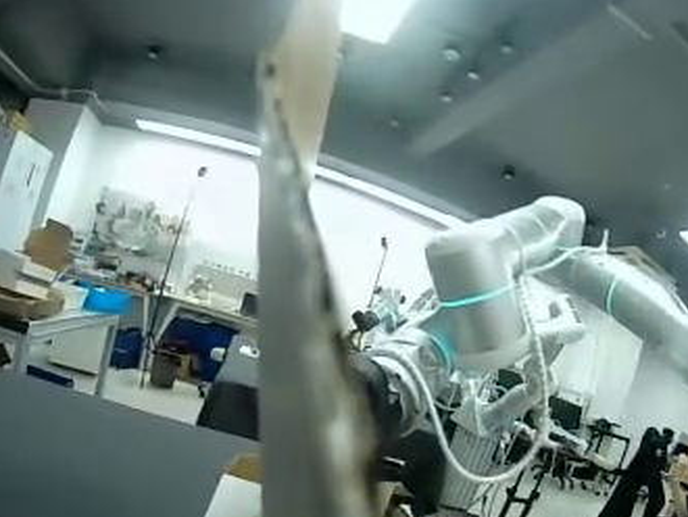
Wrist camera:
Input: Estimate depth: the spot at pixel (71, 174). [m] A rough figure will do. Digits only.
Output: 4.0
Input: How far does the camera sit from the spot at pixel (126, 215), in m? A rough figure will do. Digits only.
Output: 4.4
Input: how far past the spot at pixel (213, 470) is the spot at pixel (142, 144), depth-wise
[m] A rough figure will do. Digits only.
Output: 4.1
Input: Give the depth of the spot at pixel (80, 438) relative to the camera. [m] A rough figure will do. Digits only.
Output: 0.5
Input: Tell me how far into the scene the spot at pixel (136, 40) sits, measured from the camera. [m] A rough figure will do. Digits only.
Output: 3.8
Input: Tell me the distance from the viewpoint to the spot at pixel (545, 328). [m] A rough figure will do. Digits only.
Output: 1.4
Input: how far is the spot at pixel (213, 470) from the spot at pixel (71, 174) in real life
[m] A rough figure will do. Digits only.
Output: 4.6
